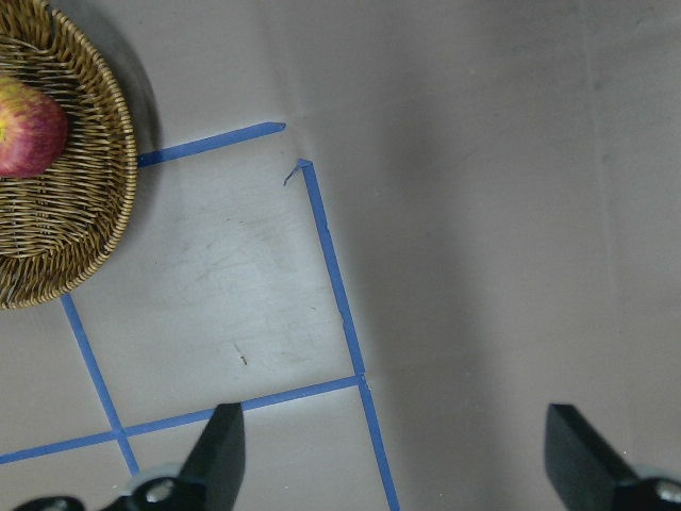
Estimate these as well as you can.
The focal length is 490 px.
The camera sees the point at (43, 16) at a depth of 13.8 inches.
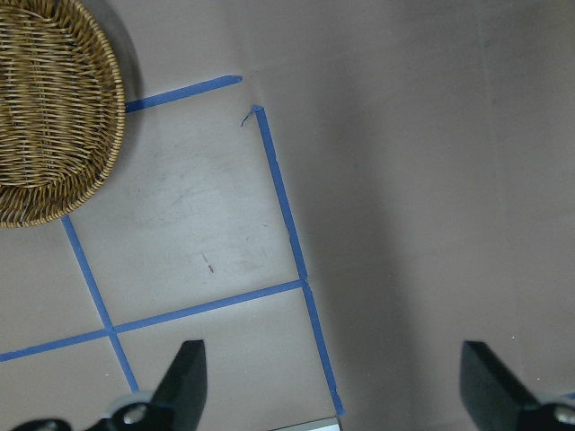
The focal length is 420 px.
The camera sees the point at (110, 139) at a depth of 16.0 inches.
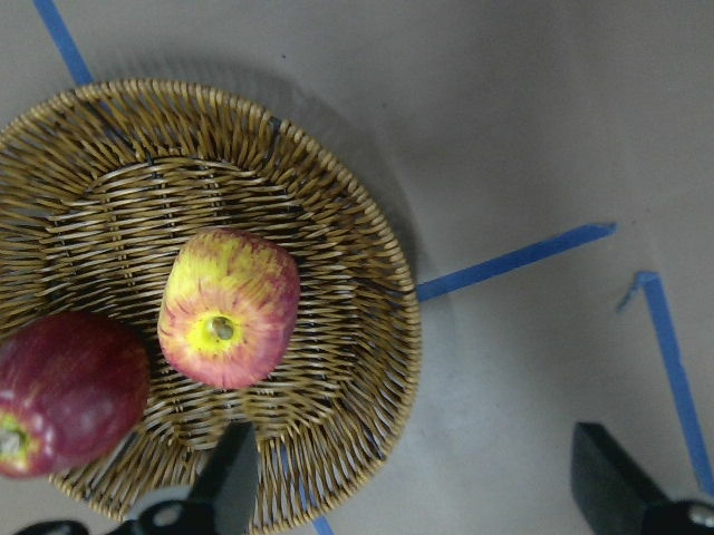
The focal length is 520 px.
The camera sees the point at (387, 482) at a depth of 11.4 inches.
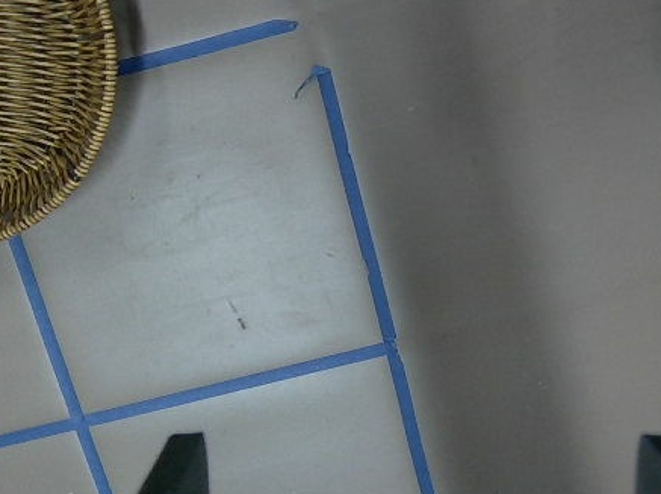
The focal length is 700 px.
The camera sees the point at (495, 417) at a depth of 20.2 inches.
